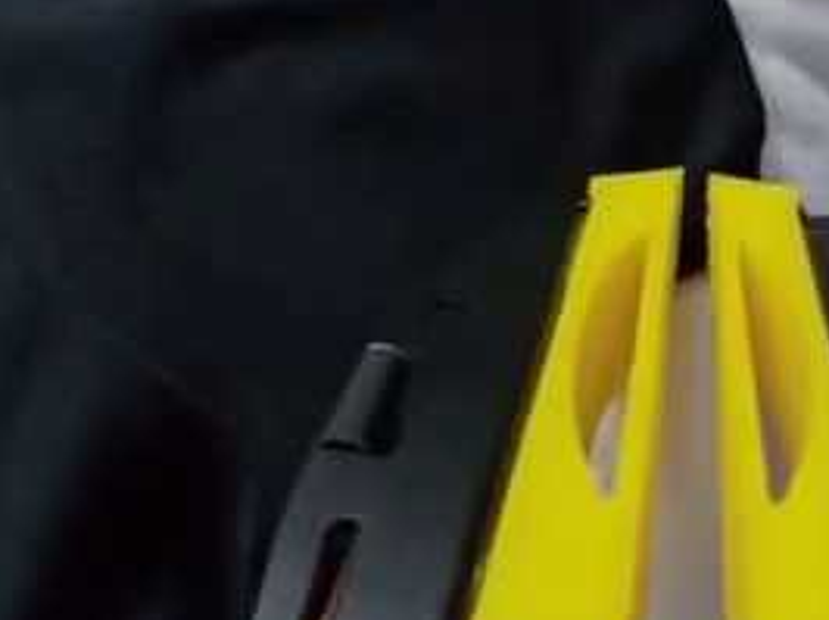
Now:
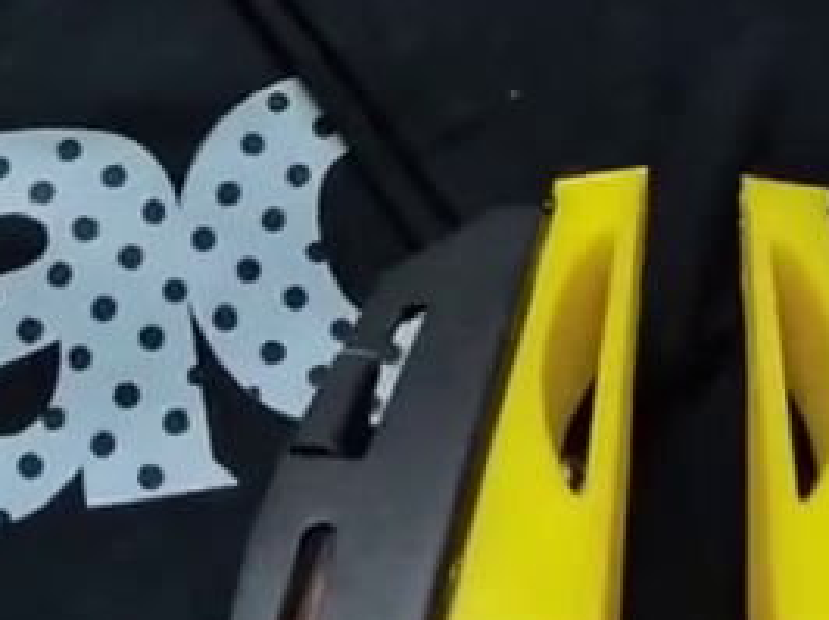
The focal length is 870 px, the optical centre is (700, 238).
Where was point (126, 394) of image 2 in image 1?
out of view
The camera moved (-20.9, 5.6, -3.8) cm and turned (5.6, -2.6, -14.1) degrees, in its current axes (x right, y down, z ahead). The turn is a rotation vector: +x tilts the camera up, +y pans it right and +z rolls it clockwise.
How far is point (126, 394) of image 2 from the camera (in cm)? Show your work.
Match in image 1: out of view, so can't triangulate
Estimated depth ~ 14.7 cm
